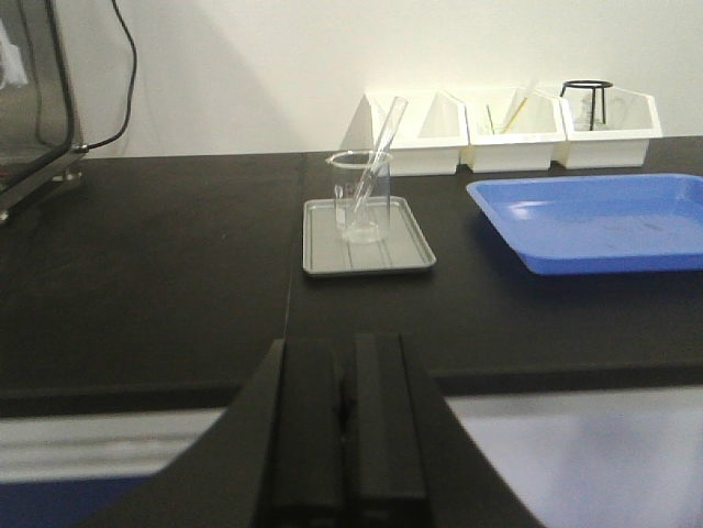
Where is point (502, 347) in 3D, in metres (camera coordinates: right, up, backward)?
(0.137, -0.091, -0.454)

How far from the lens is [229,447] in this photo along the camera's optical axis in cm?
8.0

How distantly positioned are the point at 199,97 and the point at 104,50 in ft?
0.620

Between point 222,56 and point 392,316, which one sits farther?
point 222,56

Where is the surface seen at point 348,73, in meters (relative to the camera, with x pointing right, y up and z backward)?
(0.019, 0.324, -1.064)

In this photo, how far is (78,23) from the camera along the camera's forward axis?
1012mm

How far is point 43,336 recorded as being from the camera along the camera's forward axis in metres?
0.494

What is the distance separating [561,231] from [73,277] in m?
0.577

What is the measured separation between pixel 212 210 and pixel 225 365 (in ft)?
1.275

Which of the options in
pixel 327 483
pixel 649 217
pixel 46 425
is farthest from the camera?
pixel 649 217

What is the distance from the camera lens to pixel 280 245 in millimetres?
665

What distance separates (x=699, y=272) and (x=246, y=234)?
51.1 centimetres

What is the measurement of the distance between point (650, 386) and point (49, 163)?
856 mm

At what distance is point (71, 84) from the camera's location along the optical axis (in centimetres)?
95.2

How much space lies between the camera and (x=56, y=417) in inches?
16.79

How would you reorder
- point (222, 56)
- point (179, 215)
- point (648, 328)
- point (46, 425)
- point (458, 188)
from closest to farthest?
1. point (46, 425)
2. point (648, 328)
3. point (179, 215)
4. point (458, 188)
5. point (222, 56)

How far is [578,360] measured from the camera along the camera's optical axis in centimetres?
43.5

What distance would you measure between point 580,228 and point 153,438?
0.540m

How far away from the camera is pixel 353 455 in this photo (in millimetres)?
82

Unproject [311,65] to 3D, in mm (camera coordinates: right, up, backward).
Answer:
(-54, 337, -1057)

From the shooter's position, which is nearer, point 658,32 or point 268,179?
point 268,179

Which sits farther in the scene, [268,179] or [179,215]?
[268,179]

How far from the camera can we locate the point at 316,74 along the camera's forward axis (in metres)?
1.063
